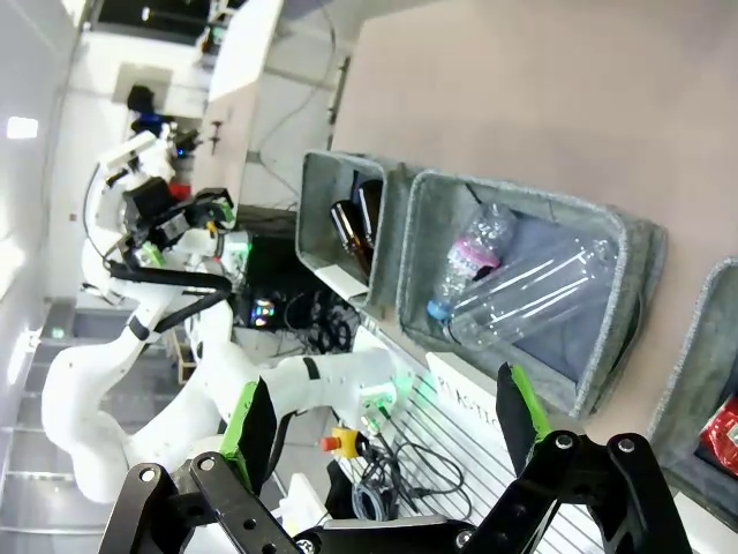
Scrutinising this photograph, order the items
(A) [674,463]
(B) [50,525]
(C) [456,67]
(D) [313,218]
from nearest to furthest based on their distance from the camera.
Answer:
(A) [674,463], (C) [456,67], (D) [313,218], (B) [50,525]

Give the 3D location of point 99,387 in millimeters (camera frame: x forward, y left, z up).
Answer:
(625, 494, -183)

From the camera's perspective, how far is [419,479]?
30.27 inches

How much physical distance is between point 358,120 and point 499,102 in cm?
38.6

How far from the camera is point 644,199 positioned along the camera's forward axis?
335 millimetres

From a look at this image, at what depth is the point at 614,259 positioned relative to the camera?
1.185 feet

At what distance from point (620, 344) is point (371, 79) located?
0.68 m

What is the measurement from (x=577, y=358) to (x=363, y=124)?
1.983 ft

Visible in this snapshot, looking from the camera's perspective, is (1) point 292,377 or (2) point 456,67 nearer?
(2) point 456,67

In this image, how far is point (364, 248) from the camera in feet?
2.31

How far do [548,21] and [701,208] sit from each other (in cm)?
30.1

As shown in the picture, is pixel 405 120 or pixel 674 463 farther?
pixel 405 120

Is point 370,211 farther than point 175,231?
Yes

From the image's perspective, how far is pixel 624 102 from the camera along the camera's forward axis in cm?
34.6

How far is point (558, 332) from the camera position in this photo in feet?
1.35

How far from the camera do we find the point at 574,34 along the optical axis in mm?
388

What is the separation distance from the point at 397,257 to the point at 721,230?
1.308 feet

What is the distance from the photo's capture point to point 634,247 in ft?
0.93

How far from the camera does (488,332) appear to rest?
1.611 feet

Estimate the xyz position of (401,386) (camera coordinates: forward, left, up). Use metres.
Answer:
(0.836, -0.056, -0.205)

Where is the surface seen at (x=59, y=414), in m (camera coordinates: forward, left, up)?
(0.575, 0.567, -0.233)

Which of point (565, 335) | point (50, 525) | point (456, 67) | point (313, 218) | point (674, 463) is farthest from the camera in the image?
point (50, 525)

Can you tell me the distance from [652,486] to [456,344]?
43.6 cm
